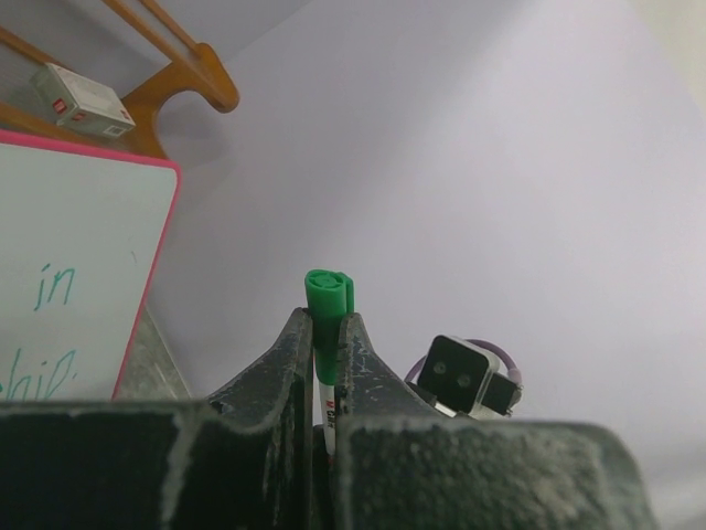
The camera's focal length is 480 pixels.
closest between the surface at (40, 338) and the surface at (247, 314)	The surface at (40, 338).
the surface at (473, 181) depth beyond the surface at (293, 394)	0.62 m.
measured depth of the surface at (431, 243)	0.71 m.
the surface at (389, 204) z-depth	0.73 m.
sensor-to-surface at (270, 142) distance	0.77 m.
